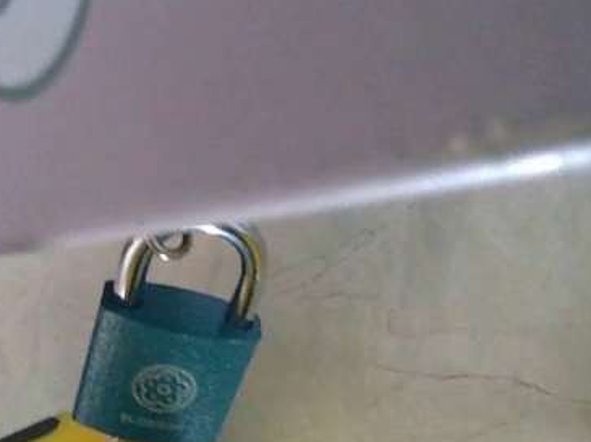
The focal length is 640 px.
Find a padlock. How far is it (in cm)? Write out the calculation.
Pixel: (169, 348)
Opposite edges: (99, 310), (255, 349)
Size in pixels = sqrt((255 - 99)^2 + (349 - 310)^2) = 161 px
Real size: about 2.6 cm
Depth = focal length * real size / size in pixels = 640 * 2.6 / 161 = 10.3 cm
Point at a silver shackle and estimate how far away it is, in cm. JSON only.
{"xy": [245, 300], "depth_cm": 10.3}
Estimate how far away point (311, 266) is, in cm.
13.1
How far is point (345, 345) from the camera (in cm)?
13.1
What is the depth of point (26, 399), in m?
0.25
